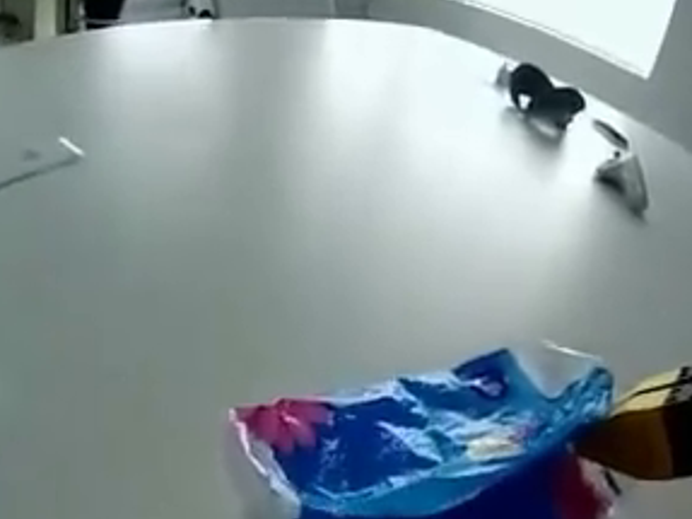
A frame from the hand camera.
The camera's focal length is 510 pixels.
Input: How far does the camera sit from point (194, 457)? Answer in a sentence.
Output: The distance between the lens and point (194, 457) is 0.190 m.
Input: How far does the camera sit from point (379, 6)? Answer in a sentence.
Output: The distance between the lens and point (379, 6) is 2.353 m.
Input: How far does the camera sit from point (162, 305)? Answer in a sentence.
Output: The distance between the lens and point (162, 305) is 0.260 m.
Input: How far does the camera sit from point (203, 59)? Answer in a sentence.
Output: The distance between the lens and point (203, 59) is 0.725 m.
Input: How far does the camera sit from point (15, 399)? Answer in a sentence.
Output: The distance between the lens and point (15, 399) is 0.188 m.
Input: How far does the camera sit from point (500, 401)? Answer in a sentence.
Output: The distance between the lens and point (500, 401) is 0.187 m.
